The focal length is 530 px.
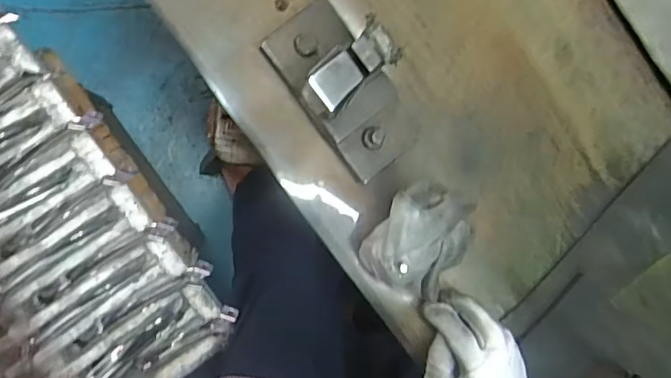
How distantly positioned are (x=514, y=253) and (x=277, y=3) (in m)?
0.29

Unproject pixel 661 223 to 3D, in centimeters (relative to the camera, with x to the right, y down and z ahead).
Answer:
(30.5, 3.3, 51.7)

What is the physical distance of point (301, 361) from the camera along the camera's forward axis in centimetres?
57.0

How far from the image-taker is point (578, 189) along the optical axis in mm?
491

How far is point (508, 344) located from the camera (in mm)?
425

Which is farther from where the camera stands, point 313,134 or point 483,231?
point 483,231

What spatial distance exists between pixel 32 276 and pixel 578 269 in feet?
1.86

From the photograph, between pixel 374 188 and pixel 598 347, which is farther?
pixel 598 347

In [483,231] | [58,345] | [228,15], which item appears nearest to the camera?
[228,15]

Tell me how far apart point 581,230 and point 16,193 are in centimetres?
59.7

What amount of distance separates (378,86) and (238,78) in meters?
0.11

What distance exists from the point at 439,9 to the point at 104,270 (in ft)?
1.54

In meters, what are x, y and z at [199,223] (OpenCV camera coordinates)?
(-0.310, 0.080, 1.182)

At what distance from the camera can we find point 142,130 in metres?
1.16

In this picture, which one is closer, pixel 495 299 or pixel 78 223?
pixel 495 299

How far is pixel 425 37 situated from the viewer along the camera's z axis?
0.45 m

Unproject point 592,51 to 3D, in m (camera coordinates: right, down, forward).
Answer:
(0.227, -0.121, 0.495)

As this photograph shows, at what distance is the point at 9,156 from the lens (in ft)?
1.94

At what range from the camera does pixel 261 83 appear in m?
0.41

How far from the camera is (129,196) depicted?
599 millimetres

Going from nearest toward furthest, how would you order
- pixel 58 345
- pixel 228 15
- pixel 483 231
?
pixel 228 15, pixel 483 231, pixel 58 345

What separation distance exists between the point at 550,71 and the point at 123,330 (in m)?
0.54

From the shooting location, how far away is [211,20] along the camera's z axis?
1.313ft
